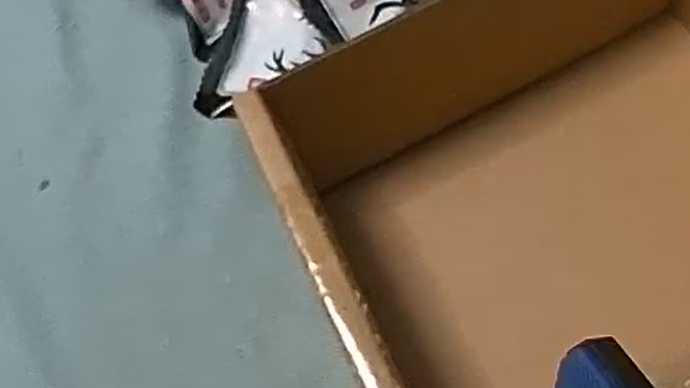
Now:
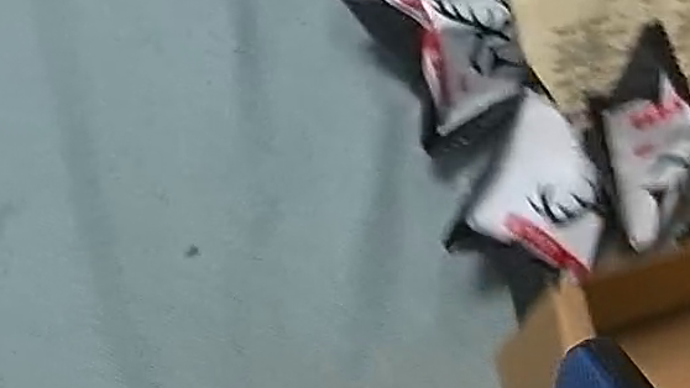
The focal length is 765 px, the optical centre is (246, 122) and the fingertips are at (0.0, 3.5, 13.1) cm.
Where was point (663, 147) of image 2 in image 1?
out of view
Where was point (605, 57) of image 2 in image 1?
out of view
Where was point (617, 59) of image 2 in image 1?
out of view
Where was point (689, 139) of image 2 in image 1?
out of view
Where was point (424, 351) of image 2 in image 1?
[229, 213]
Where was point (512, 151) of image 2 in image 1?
[245, 33]
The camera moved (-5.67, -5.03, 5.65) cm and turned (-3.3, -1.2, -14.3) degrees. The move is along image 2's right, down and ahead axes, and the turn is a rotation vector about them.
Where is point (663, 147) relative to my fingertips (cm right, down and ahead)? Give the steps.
Match in image 1: out of view, so can't triangulate
Depth by eye: about 19.3 cm
Right of the camera: about 11.8 cm
Down from the camera: about 0.7 cm
Offset = (right, down, depth) - fingertips = (11.8, 0.7, 19.3) - (0.0, 3.5, 13.1) = (11.8, -2.8, 6.2) cm
Between the fingers? no
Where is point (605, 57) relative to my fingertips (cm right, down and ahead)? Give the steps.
Match in image 1: out of view, so can't triangulate
Depth by eye: about 22.2 cm
Right of the camera: about 11.3 cm
Down from the camera: about -2.1 cm
Offset = (right, down, depth) - fingertips = (11.3, -2.1, 22.2) - (0.0, 3.5, 13.1) = (11.3, -5.6, 9.1) cm
Between the fingers? no
